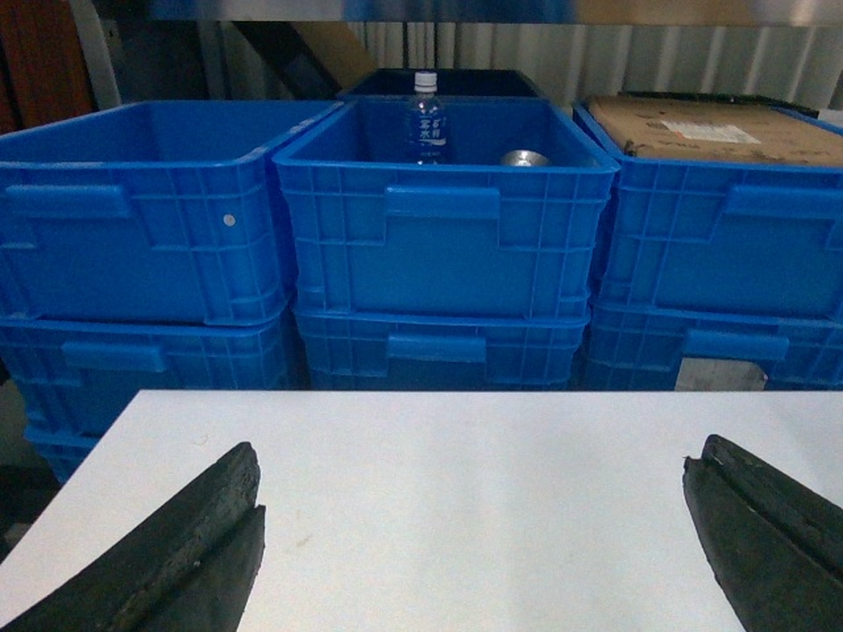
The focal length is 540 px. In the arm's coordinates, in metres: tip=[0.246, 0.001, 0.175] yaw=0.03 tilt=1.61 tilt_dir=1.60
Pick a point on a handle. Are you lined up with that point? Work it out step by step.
Handle: at (402, 345)
Spot straight below the gripper: below the picture
Gap right in the picture ≈ -0.041 m
Gap up in the picture ≈ 0.396 m
Picture right, in the arm's axes = (cos(yaw), sin(yaw)) = (cos(0.03), sin(0.03)) = (1.000, 0.030)
Picture up, in the arm's axes = (-sin(yaw), cos(yaw)) = (-0.030, 1.000)
Move = gap right × picture right + gap up × picture up = -0.041 × (1.000, 0.030) + 0.396 × (-0.030, 1.000) = (-0.053, 0.395) m
Target = tip + move = (0.246, 0.001) + (-0.053, 0.395) = (0.193, 0.396) m
Length of the move = √((-0.053)² + 0.395²) = 0.399 m
Lined up (within 0.02 m)? 0.399 ≥ 0.02, so no
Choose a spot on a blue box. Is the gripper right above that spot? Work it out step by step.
Blue box: at (476, 237)
Spot straight below the gripper: below the picture
Gap right in the picture ≈ 0.032 m
Gap up in the picture ≈ 0.403 m
Picture right, in the arm's axes = (cos(yaw), sin(yaw)) = (cos(0.03), sin(0.03)) = (1.000, 0.030)
Picture up, in the arm's axes = (-sin(yaw), cos(yaw)) = (-0.030, 1.000)
Move = gap right × picture right + gap up × picture up = 0.032 × (1.000, 0.030) + 0.403 × (-0.030, 1.000) = (0.020, 0.404) m
Target = tip + move = (0.246, 0.001) + (0.020, 0.404) = (0.266, 0.405) m
Length of the move = √(0.020² + 0.404²) = 0.404 m
Lined up (within 0.02 m)? 0.404 ≥ 0.02, so no
